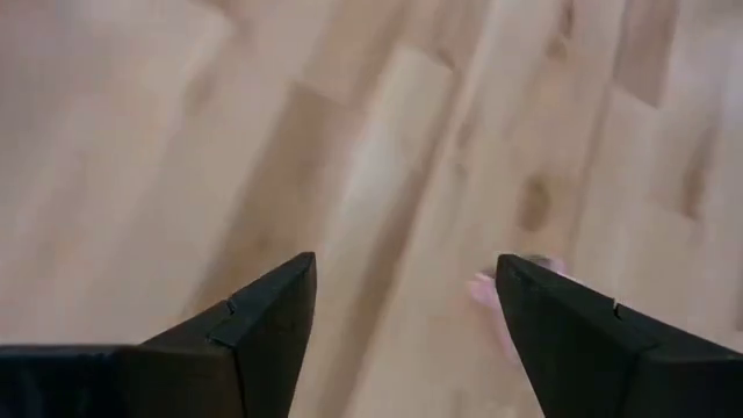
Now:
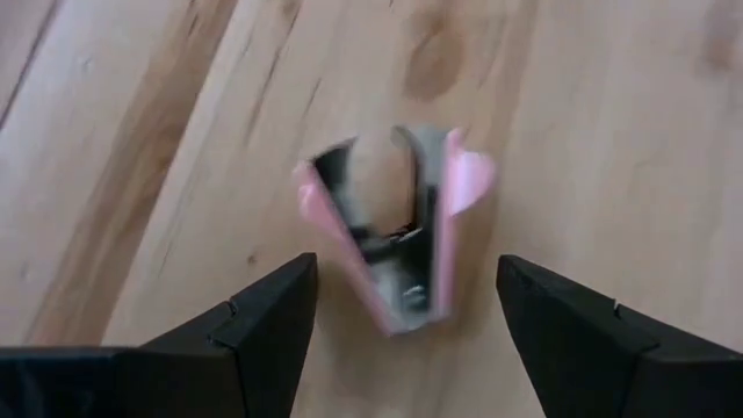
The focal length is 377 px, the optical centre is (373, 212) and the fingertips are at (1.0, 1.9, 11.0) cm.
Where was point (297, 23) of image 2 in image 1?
[467, 184]
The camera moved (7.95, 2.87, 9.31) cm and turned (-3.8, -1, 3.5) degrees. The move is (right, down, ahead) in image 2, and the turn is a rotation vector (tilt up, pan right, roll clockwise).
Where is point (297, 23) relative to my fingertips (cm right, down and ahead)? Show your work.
Match in image 1: (467, 184)
Lens distortion: small
With the camera's turn undone = (467, 184) rotated by (3.8, 1, -3.5) degrees = (472, 153)
Parallax in x = 472 - 297 = 175 px
Pixels from centre = 472 - 373 = 99 px
Depth = (focal length * move right - pixels from centre * move ahead) / parallax = (377 * 7.95 - 99 * 9.31) / 175 = (2997.15 - 921.69) / 175 = 2075.46 / 175 = 11.9 cm
Right of the camera = (x - centre x) * depth / focal length = (297 - 373) * 11.9 / 377 = -2.4 cm
Down from the camera = (y - centre y) * depth / focal length = (23 - 212) * 11.9 / 377 = -6.0 cm
Offset = (right, down, depth) - fingertips = (-2.4, -6.0, 11.9) - (1.0, 1.9, 11.0) = (-3.4, -7.9, 0.9) cm
Between the fingers? no
